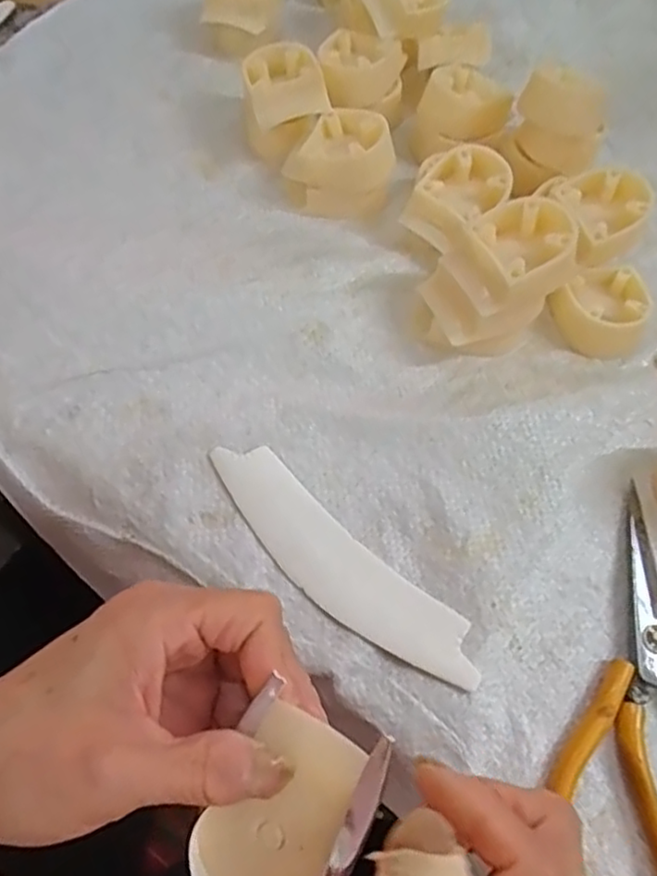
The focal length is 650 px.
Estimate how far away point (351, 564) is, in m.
0.30
